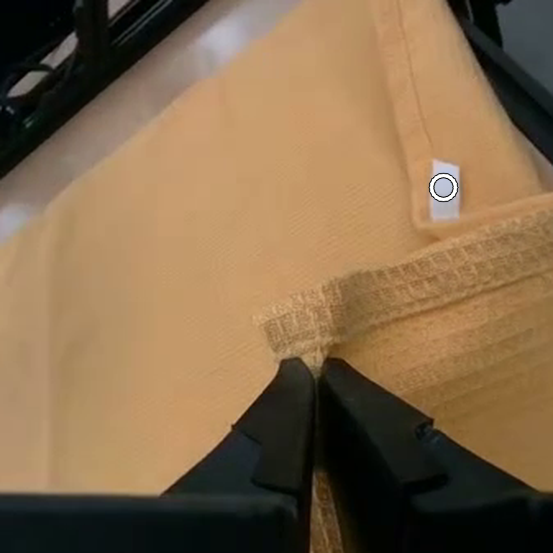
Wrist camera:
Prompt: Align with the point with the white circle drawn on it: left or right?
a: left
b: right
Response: b

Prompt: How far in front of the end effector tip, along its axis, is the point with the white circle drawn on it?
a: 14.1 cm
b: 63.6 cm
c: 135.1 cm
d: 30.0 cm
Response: a

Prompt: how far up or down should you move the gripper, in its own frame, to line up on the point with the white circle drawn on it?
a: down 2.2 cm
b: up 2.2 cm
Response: b

